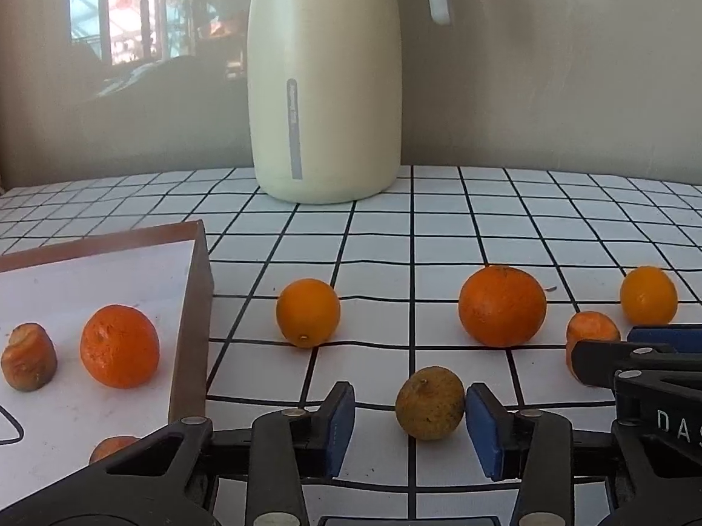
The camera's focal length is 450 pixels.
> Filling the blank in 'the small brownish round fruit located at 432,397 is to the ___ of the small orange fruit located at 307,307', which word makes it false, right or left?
Left
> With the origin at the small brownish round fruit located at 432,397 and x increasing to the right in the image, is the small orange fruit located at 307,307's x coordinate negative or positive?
Negative
